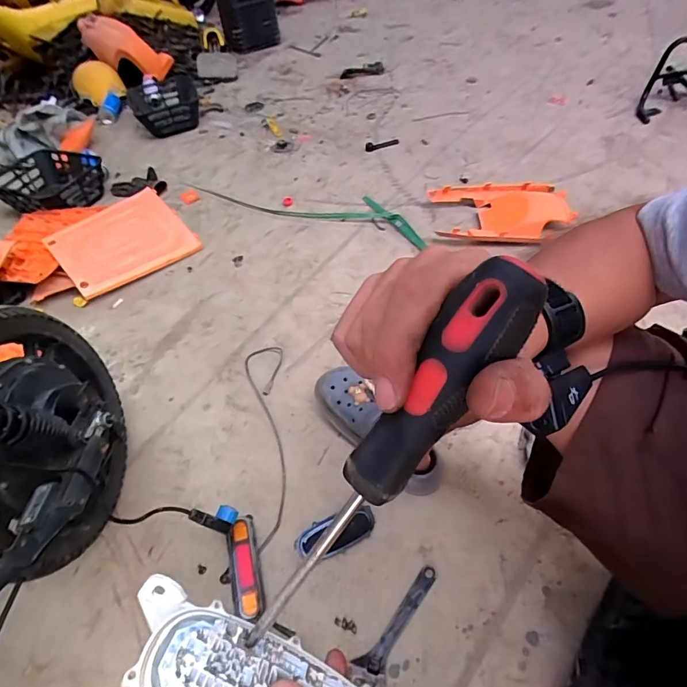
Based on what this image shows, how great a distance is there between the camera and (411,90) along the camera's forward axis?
79.46 inches

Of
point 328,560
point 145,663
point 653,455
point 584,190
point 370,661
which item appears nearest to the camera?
point 145,663

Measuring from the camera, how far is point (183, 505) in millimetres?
746

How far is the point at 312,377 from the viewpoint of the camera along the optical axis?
0.88m

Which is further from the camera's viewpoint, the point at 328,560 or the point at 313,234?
the point at 313,234

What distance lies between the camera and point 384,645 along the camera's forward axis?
22.68 inches

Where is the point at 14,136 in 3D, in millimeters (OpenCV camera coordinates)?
(-1252, -789, 1596)

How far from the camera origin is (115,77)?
1892 mm

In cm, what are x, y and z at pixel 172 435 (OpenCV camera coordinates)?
(-33.6, 18.1, 82.8)

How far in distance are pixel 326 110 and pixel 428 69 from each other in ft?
2.77

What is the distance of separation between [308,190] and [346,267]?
413mm

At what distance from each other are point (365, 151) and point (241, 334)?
967 millimetres

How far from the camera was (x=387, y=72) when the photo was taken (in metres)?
2.18

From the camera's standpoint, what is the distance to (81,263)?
1.10 metres

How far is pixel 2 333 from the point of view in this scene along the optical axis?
565 mm

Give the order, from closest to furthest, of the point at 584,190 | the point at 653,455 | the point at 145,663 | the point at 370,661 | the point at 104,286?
the point at 145,663 < the point at 653,455 < the point at 370,661 < the point at 104,286 < the point at 584,190

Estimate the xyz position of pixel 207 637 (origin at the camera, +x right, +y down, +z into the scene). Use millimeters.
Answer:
(-61, 132, 188)

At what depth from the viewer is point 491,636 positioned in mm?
584

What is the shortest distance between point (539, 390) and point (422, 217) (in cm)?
117.8

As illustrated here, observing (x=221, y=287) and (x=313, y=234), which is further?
(x=313, y=234)

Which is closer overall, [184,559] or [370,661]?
[370,661]

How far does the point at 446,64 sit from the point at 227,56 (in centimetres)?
119.1

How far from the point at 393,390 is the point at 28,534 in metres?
0.52
